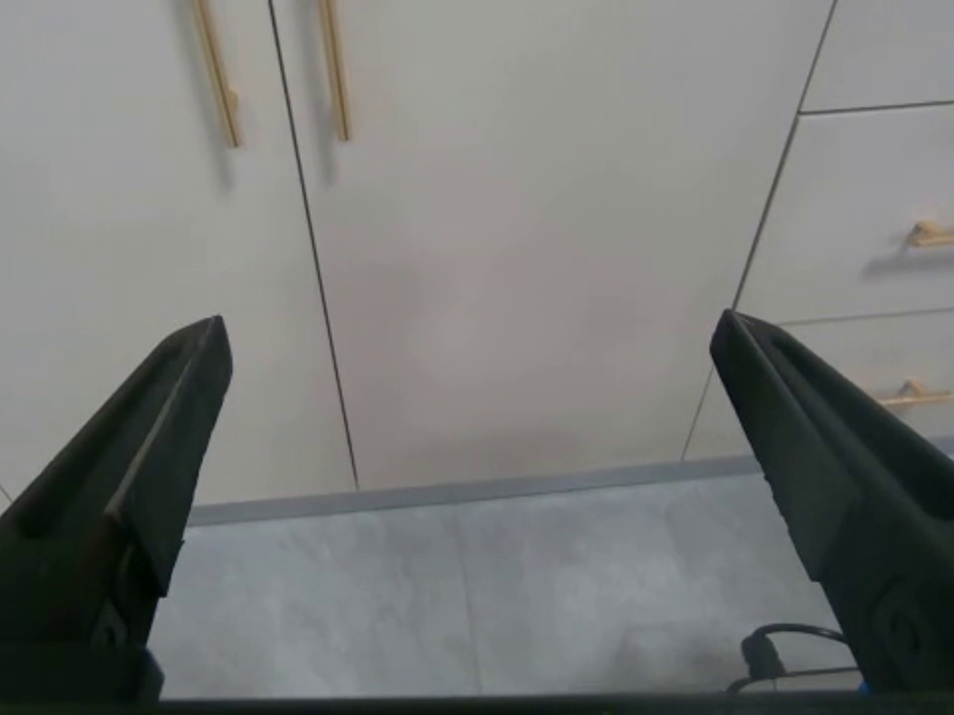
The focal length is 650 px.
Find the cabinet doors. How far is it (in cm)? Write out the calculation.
Position in the image: (511, 219)
Opposite edges: (318, 244), (748, 244)
Size in the image = 748 - 318 = 430 px
Physical size ≈ 38.8 cm
Depth = focal length * physical size / size in the image = 650 * 38.8 / 430 = 58.7 cm
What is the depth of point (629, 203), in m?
0.555
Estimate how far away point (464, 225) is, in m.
0.550
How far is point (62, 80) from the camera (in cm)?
44.3
